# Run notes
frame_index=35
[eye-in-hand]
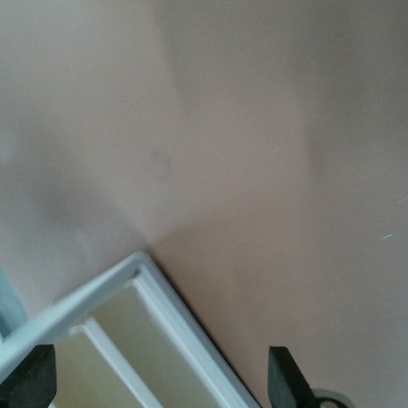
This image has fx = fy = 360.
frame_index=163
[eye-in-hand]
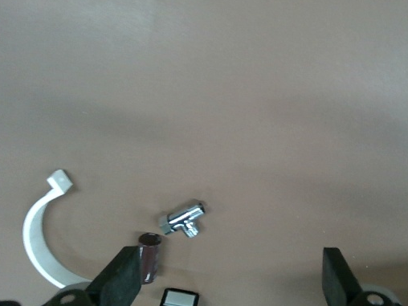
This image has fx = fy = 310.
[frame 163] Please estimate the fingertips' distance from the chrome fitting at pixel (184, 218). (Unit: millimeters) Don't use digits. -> two hundred forty-five millimetres
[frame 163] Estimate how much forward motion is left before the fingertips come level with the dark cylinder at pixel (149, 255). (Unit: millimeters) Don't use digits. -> two hundred thirty millimetres
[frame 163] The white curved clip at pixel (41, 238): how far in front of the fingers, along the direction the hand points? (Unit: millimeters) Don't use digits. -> two hundred forty-eight millimetres
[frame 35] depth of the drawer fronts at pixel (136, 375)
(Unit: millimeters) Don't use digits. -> three hundred twenty-seven millimetres
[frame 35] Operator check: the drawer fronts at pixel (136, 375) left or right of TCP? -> left
